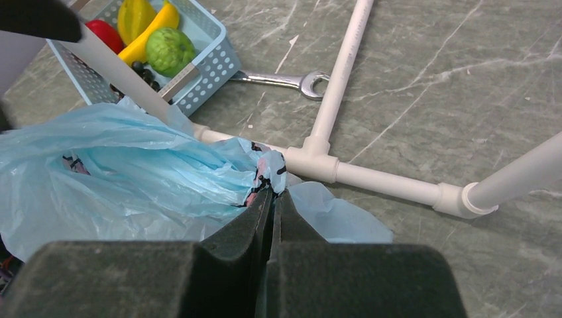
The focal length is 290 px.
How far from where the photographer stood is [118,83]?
29.7 centimetres

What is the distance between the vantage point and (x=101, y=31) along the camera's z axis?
481 mm

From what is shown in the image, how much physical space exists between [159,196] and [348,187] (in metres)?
0.258

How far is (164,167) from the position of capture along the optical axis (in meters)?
0.158

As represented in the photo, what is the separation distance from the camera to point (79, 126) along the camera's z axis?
0.162 m

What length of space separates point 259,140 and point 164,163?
264mm

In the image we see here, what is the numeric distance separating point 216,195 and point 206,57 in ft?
0.925

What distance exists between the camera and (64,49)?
47.4 centimetres

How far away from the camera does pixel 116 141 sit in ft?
0.522

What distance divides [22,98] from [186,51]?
37.9cm

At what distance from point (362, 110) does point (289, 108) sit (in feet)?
0.345

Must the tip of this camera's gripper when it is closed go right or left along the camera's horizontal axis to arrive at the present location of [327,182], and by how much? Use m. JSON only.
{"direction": "right", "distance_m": 0.057}

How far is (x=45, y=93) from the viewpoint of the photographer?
21.39 inches

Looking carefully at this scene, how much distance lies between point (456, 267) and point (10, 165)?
395 mm

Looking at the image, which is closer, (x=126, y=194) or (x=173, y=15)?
(x=126, y=194)

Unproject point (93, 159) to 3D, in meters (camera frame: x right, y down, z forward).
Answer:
(-0.113, 0.001, 0.168)

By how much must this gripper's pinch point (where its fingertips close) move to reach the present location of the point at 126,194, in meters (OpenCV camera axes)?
(-0.089, 0.003, 0.021)

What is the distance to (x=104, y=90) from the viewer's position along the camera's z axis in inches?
18.73

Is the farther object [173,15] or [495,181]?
[173,15]

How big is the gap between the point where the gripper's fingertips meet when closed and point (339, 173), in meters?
0.213

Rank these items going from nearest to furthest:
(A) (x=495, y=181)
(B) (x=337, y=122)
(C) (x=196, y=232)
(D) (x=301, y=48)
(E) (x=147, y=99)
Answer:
(C) (x=196, y=232), (A) (x=495, y=181), (E) (x=147, y=99), (B) (x=337, y=122), (D) (x=301, y=48)

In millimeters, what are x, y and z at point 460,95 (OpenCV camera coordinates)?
(235, -84, 383)

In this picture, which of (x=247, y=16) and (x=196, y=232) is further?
(x=247, y=16)

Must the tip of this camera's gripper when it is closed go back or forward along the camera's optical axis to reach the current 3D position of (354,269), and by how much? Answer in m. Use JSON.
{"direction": "back", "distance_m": 0.118}

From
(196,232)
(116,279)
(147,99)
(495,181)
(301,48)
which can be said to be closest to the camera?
(116,279)

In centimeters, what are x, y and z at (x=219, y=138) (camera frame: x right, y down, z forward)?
(-9.3, -2.6, 40.2)

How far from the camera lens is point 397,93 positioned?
0.402 m
